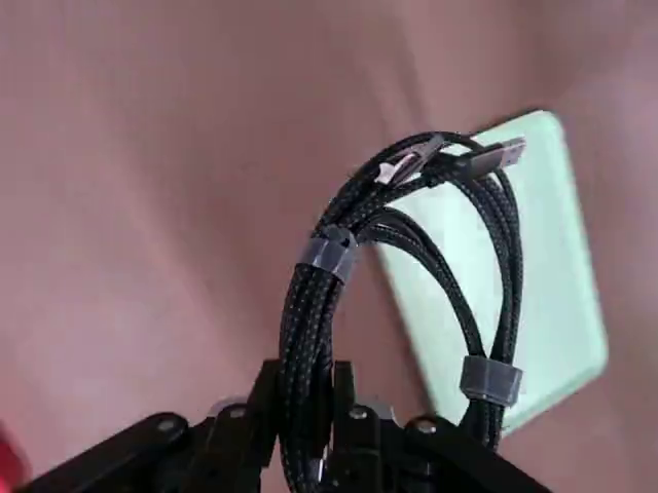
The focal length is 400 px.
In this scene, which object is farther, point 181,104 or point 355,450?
point 181,104

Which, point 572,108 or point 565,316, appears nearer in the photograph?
point 572,108

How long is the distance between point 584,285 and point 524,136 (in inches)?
8.85

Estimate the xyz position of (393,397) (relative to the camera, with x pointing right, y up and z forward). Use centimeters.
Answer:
(7.5, -17.4, 47.5)

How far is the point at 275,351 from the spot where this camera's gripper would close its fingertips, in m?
0.28

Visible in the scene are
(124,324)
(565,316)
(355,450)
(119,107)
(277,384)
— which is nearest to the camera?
(355,450)

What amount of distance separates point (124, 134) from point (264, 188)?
0.434ft

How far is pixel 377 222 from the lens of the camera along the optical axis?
0.517 ft

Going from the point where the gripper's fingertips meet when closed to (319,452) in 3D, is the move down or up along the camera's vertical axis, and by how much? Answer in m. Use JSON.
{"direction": "down", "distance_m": 0.019}

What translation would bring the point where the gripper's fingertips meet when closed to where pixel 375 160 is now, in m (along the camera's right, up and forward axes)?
(0.026, 0.087, 0.001)

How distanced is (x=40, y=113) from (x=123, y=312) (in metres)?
0.18

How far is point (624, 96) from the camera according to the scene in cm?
51.4

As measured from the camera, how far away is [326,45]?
39.4cm

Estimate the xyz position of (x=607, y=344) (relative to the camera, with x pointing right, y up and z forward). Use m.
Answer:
(0.398, -0.133, 0.569)

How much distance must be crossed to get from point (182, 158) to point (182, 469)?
13.23 inches

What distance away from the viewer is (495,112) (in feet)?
1.51

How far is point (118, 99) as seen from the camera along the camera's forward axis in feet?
1.14

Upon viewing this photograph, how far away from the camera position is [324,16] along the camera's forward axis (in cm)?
38.9

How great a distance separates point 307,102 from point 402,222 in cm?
27.2

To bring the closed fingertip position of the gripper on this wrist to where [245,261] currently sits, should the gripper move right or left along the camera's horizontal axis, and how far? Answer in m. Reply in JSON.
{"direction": "left", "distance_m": 0.077}

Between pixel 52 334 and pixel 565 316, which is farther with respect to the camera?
pixel 565 316

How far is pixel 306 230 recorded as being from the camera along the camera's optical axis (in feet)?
1.36

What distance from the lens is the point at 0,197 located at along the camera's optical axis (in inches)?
13.04

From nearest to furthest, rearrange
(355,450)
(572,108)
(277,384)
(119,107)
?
(355,450) → (277,384) → (119,107) → (572,108)

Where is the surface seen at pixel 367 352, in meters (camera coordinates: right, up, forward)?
(0.042, -0.115, 0.456)

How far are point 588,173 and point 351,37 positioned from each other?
0.35m

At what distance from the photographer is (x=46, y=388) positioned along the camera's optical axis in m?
0.36
